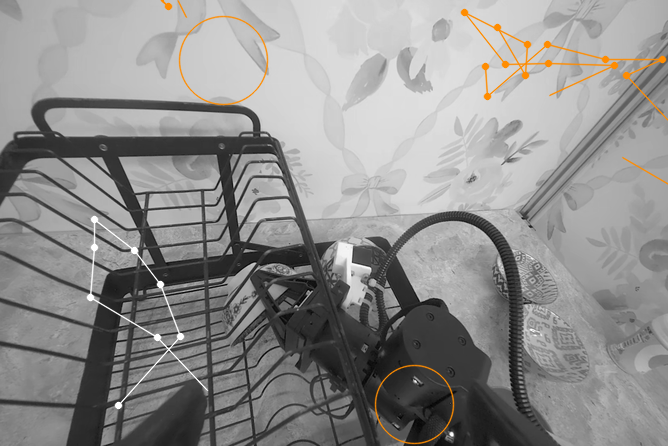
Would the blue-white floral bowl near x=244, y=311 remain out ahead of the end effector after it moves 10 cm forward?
Yes.
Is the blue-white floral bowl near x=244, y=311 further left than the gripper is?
Yes.
